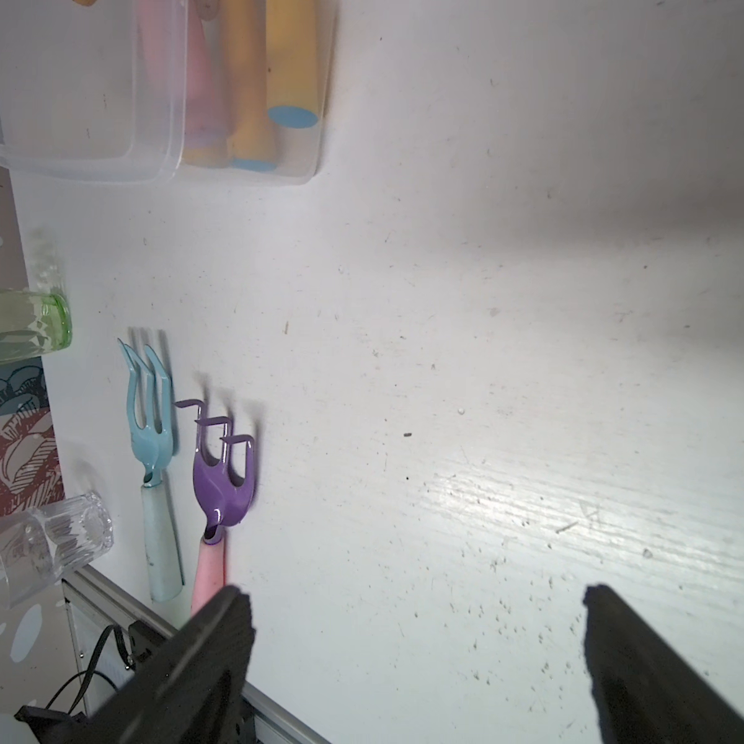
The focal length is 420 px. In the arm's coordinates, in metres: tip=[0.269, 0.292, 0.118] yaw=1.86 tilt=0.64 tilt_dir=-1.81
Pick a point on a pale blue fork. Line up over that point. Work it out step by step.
Pale blue fork: pixel (150, 440)
Going straight down, the gripper lands at: (543, 456)
Offset right in the image ≈ -0.329 m
Offset up in the image ≈ -0.049 m (measured parallel to the ground, though from here the point appears above the landing spot)
Image right, in the arm's axes = (cos(yaw), sin(yaw)) = (cos(1.86), sin(1.86)) = (-0.285, 0.958)
Image up, in the arm's axes = (-sin(yaw), cos(yaw)) = (-0.958, -0.285)
Move = offset right × image right + offset up × image up = -0.329 × (-0.285, 0.958) + (-0.049) × (-0.958, -0.285) = (0.141, -0.301) m
Goal = tip + move = (0.269, 0.292) + (0.141, -0.301) = (0.410, -0.009) m
Distance to move = √(0.141² + (-0.301)²) = 0.332 m
Lined up before moving (within 0.02 m)? 0.332 ≥ 0.02, so no
